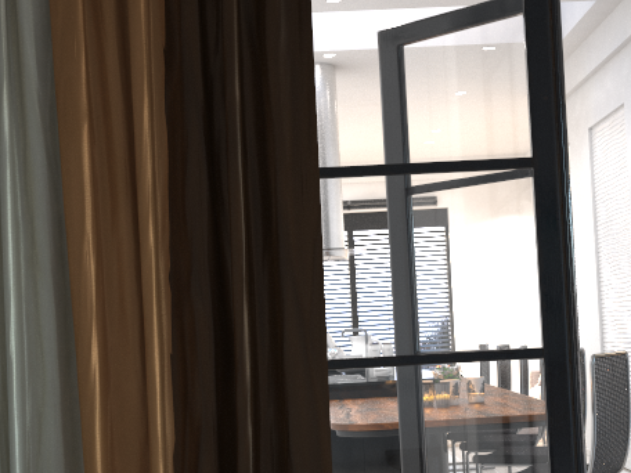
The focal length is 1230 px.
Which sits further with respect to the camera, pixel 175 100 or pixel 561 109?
pixel 561 109

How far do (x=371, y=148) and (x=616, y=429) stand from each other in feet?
9.68

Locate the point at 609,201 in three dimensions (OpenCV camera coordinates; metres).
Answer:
(2.26, -0.27, 9.40)

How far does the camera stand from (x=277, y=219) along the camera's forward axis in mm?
2918

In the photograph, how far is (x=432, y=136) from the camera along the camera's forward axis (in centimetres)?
331

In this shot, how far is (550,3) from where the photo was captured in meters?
3.33

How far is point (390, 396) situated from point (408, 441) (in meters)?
0.13

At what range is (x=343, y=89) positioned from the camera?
332 centimetres

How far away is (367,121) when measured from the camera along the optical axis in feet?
10.9

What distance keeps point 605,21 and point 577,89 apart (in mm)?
1260

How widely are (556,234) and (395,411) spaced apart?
64cm

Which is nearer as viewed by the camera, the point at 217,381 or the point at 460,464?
the point at 217,381

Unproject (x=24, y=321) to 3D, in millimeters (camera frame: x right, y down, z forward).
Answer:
(-701, 206, 2980)

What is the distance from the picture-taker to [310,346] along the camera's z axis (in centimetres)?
287

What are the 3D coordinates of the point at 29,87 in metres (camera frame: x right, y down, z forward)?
(-0.69, -0.36, 3.02)

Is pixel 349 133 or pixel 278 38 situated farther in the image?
pixel 349 133

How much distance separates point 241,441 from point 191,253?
0.47 m

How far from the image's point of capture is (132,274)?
2.97 meters

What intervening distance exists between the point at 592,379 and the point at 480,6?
104 inches

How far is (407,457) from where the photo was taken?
3.24 meters

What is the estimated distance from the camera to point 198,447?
2919mm
